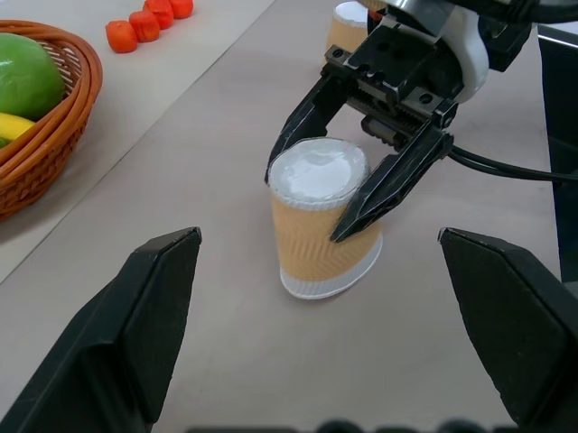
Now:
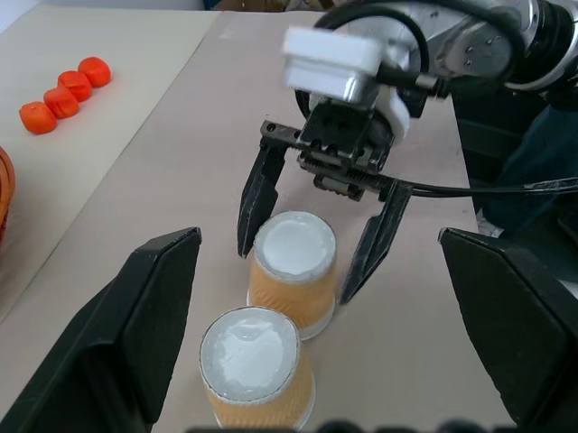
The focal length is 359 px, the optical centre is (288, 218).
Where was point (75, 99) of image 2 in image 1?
[158, 25]
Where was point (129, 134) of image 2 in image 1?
[205, 67]
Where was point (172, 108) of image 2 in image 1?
[249, 50]
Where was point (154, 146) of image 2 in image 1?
[228, 82]
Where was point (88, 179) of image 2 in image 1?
[161, 100]
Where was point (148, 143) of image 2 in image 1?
[222, 78]
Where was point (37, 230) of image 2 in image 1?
[109, 137]
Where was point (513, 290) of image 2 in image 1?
on the gripper
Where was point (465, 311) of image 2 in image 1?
on the gripper
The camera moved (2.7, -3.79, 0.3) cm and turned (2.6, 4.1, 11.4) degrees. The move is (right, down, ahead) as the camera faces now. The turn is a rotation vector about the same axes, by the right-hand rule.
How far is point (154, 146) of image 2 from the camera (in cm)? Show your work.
In image 1: (228, 82)
Lens distortion: small
With the camera's turn undone = (228, 82) rotated by (-2.6, -4.1, -11.4) degrees = (178, 115)
Disparity in y = 115 − 146 = -31 px
Pixels from centre = 115 − 218 = -103 px
Depth = (focal length × move down − pixels from centre × move ahead) ÷ disparity = (359 × (-3.79) − (-103) × 0.3) ÷ (-31) = (-1360.61 − (-30.9)) ÷ (-31) = -1329.71 ÷ (-31) = 42.9 cm
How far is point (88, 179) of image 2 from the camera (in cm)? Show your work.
In image 1: (161, 100)
Lens distortion: small
With the camera's turn undone = (161, 100) rotated by (-2.6, -4.1, -11.4) degrees = (113, 145)
Disparity in y = 145 − 179 = -34 px
Pixels from centre = 145 − 218 = -73 px
Depth = (focal length × move down − pixels from centre × move ahead) ÷ disparity = (359 × (-3.79) − (-73) × 0.3) ÷ (-34) = (-1360.61 − (-21.9)) ÷ (-34) = -1338.71 ÷ (-34) = 39.4 cm
